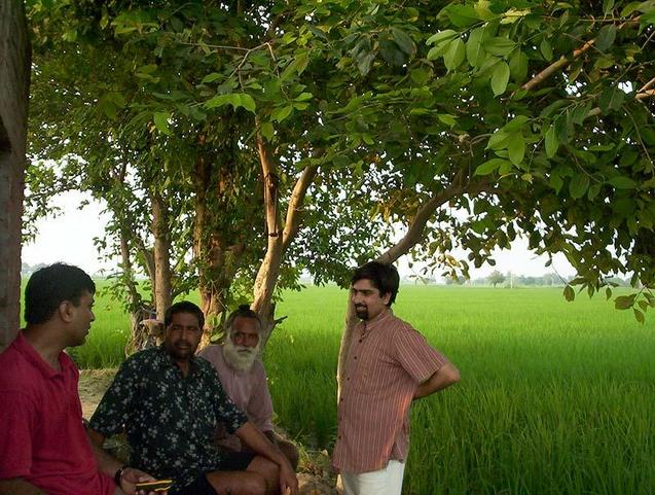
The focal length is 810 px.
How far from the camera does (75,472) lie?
8.16ft

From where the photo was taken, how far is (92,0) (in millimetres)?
4047

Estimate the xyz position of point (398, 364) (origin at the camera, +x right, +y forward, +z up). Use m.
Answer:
(0.33, 3.72, -0.54)

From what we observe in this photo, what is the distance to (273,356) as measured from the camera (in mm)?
12867

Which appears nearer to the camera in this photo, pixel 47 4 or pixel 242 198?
pixel 47 4

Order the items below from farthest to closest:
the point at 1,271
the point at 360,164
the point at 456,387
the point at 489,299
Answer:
the point at 489,299
the point at 456,387
the point at 360,164
the point at 1,271

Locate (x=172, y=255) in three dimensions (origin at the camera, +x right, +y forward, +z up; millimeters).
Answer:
(-1945, 10094, -103)

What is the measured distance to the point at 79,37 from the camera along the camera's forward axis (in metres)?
4.23

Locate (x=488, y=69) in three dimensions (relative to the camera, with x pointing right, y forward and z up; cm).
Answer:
(51, 256, 57)

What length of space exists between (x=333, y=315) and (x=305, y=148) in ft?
67.1

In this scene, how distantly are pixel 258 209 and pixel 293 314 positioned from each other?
799 inches

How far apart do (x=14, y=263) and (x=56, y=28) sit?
1785mm

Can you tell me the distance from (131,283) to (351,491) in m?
8.14

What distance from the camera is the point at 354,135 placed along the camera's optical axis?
344 cm

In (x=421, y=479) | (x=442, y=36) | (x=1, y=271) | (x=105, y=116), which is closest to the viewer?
(x=442, y=36)

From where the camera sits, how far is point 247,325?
4.15m

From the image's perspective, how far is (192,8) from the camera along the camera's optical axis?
421 centimetres

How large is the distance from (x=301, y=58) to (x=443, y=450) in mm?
3924

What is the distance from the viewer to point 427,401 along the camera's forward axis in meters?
8.18

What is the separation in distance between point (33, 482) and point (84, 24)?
2.55 m

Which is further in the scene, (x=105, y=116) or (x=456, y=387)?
(x=456, y=387)

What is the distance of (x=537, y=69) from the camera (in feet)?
16.8

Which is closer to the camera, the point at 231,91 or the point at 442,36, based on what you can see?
the point at 442,36
